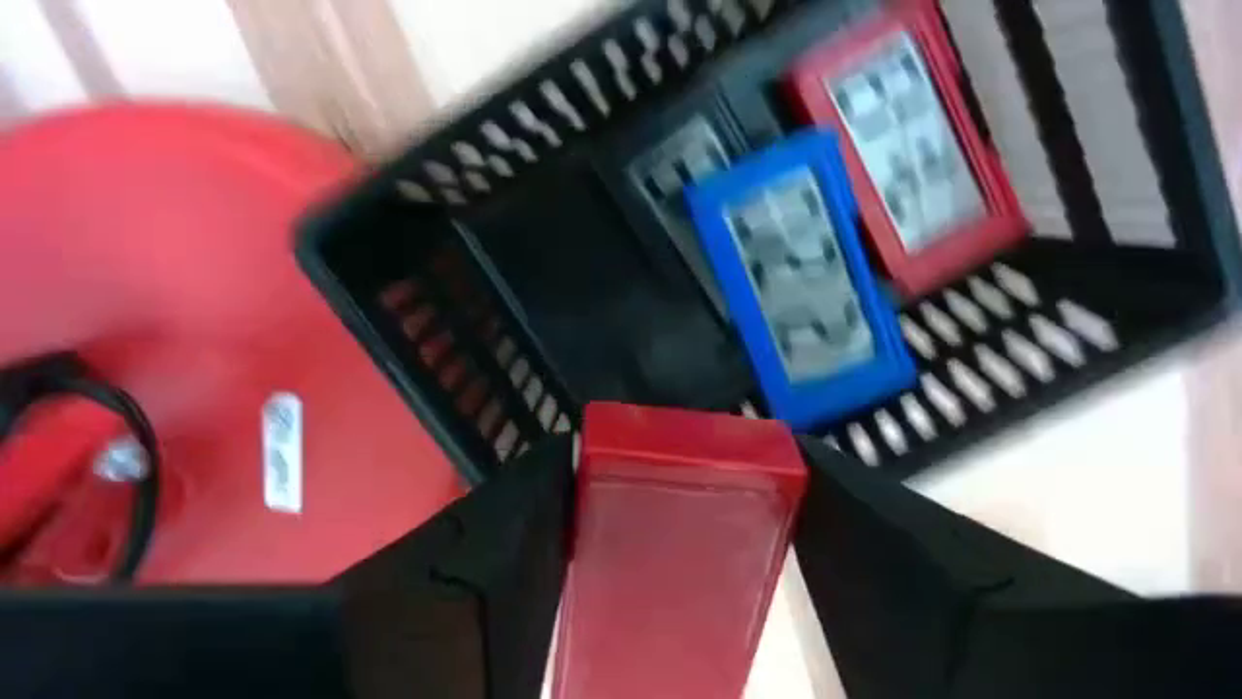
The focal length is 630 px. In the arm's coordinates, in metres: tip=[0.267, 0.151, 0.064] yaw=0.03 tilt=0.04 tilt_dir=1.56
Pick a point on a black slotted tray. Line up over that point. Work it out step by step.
Black slotted tray: at (466, 253)
Going straight down, the gripper lands at: (681, 458)
Gap right in the image ≈ -0.050 m
Gap up in the image ≈ 0.025 m
Image right, in the arm's axes = (cos(yaw), sin(yaw)) = (cos(0.03), sin(0.03)) = (1.000, 0.030)
Image up, in the arm's axes = (-sin(yaw), cos(yaw)) = (-0.030, 1.000)
Move = gap right × image right + gap up × image up = -0.050 × (1.000, 0.030) + 0.025 × (-0.030, 1.000) = (-0.051, 0.024) m
Target = tip + move = (0.267, 0.151) + (-0.051, 0.024) = (0.216, 0.175) m
Distance to move = √((-0.051)² + 0.024²) = 0.056 m
Lined up before the move (within 0.02 m)? 0.056 ≥ 0.02, so no
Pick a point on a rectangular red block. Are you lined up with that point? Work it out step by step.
Rectangular red block: at (684, 544)
Going straight down, the gripper lands at: (681, 458)
Gap right in the image ≈ -0.001 m
Gap up in the image ≈ -0.004 m
Image right, in the arm's axes = (cos(yaw), sin(yaw)) = (cos(0.03), sin(0.03)) = (1.000, 0.030)
Image up, in the arm's axes = (-sin(yaw), cos(yaw)) = (-0.030, 1.000)
Move = gap right × image right + gap up × image up = -0.001 × (1.000, 0.030) + (-0.004) × (-0.030, 1.000) = (-0.001, -0.004) m
Target = tip + move = (0.267, 0.151) + (-0.001, -0.004) = (0.266, 0.147) m
Distance to move = √((-0.001)² + (-0.004)²) = 0.004 m
Lined up (within 0.02 m)? 0.004 < 0.02, so yes
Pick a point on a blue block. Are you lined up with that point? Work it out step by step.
Blue block: at (796, 272)
Going straight down, the gripper lands at: (681, 458)
Gap right in the image ≈ 0.031 m
Gap up in the image ≈ 0.023 m
Image right, in the arm's axes = (cos(yaw), sin(yaw)) = (cos(0.03), sin(0.03)) = (1.000, 0.030)
Image up, in the arm's axes = (-sin(yaw), cos(yaw)) = (-0.030, 1.000)
Move = gap right × image right + gap up × image up = 0.031 × (1.000, 0.030) + 0.023 × (-0.030, 1.000) = (0.030, 0.024) m
Target = tip + move = (0.267, 0.151) + (0.030, 0.024) = (0.297, 0.175) m
Distance to move = √(0.030² + 0.024²) = 0.038 m
Lined up (within 0.02 m)? 0.038 ≥ 0.02, so no
